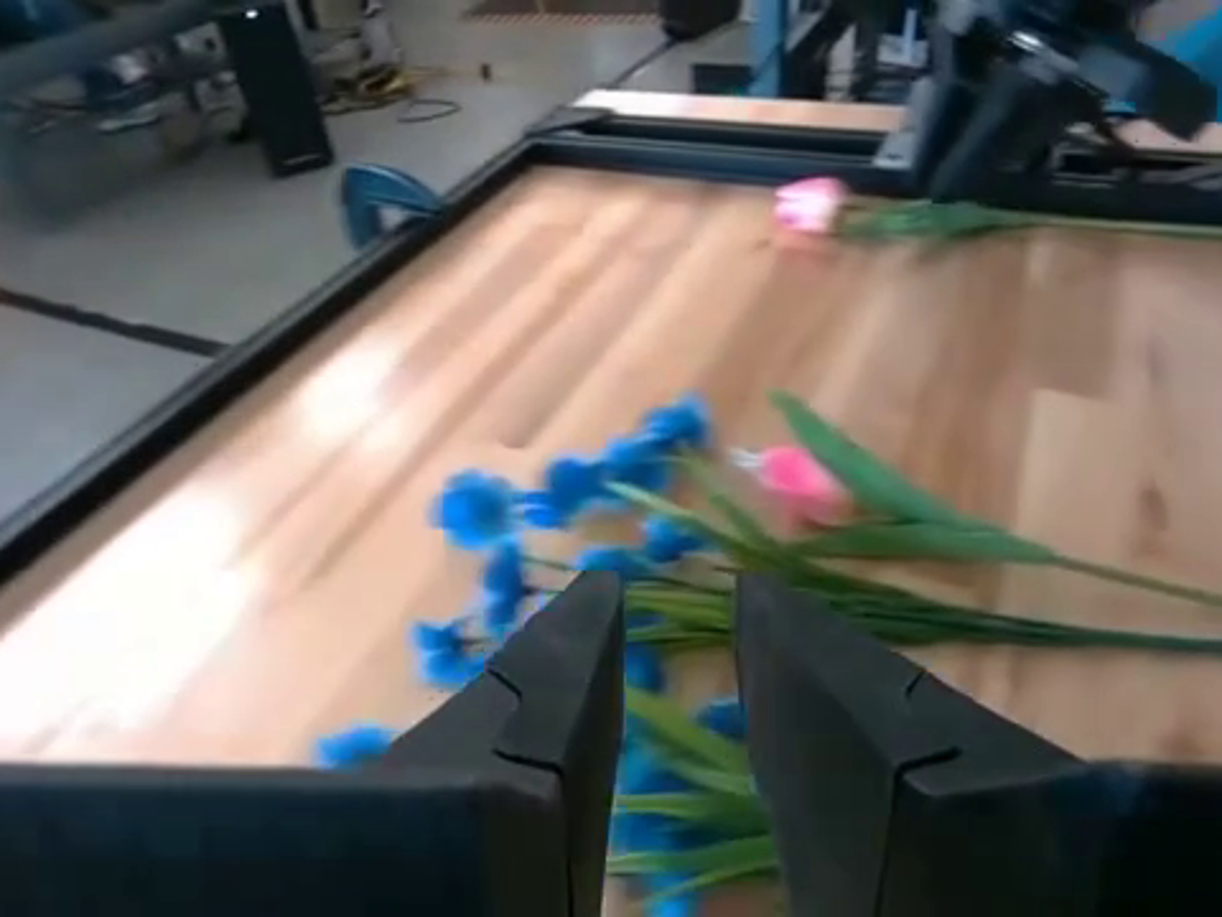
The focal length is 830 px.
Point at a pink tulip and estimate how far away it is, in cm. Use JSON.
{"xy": [813, 199], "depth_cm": 54.0}
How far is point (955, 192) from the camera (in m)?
0.431
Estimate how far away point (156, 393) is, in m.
2.155
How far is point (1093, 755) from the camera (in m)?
0.270
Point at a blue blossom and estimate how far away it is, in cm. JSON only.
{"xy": [472, 513], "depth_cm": 35.4}
